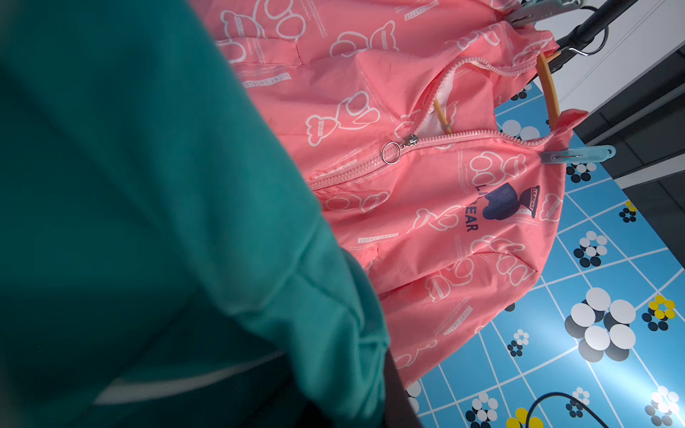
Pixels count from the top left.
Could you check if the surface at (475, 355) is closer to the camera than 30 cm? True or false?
false
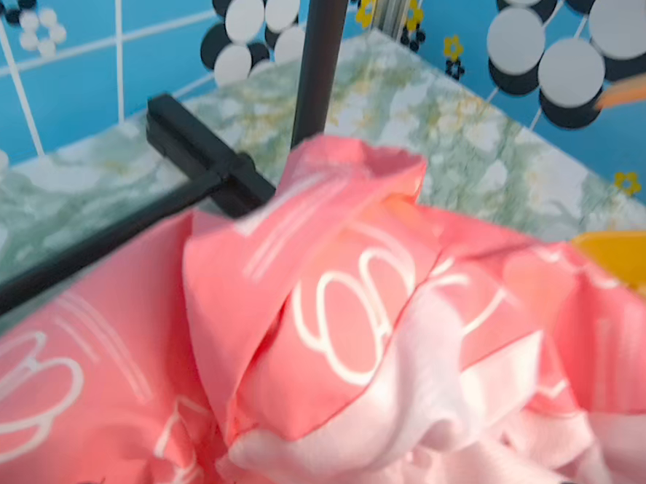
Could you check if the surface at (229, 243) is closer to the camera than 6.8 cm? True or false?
false
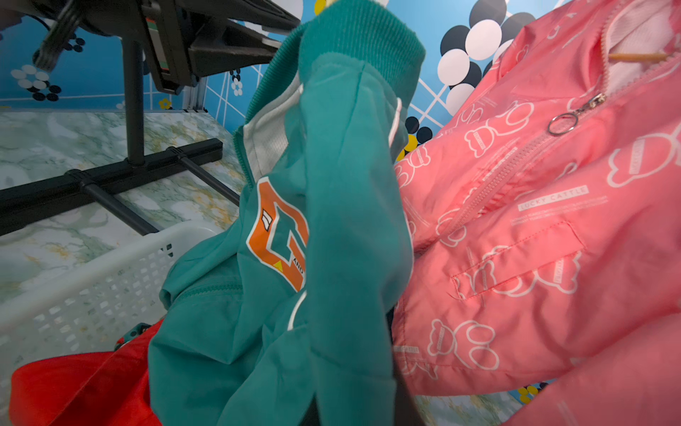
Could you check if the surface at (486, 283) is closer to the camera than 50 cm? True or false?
true
